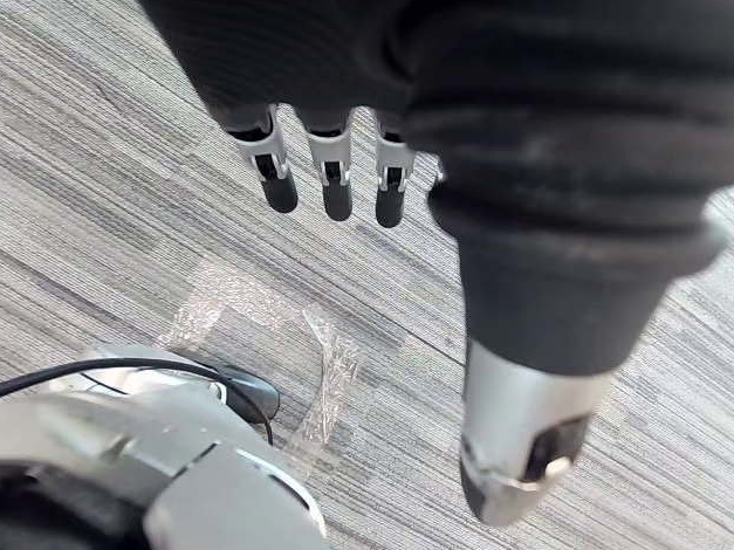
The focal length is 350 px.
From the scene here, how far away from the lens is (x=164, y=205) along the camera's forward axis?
21.63 inches

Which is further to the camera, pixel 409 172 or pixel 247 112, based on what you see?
pixel 409 172

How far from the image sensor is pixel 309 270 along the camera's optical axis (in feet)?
1.91

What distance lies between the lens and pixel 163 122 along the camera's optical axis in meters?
0.56

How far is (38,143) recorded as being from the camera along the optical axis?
1.725 feet

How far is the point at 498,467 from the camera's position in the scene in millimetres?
68

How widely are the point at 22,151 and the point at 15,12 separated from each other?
0.23m

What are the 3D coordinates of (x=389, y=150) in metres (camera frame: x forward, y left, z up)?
(0.144, -0.009, 0.050)

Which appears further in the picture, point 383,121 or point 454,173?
point 383,121

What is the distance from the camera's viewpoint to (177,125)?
0.57 m

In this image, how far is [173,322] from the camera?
21.01 inches

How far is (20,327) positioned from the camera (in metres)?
0.50

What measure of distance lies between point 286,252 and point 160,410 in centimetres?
37.7

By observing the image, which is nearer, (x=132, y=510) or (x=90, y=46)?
(x=132, y=510)

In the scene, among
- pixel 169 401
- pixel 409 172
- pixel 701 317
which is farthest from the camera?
pixel 701 317

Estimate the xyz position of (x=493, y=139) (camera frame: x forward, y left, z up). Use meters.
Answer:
(0.045, -0.016, 0.017)

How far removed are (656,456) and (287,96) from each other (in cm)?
90.8

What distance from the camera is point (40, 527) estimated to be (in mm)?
108

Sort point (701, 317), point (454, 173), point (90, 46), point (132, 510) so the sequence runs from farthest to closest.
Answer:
point (701, 317), point (90, 46), point (132, 510), point (454, 173)

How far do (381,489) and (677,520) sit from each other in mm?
602

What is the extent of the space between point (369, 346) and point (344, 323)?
2.25 inches

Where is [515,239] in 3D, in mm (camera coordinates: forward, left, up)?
(49, -21, 5)

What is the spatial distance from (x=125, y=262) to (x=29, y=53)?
348mm
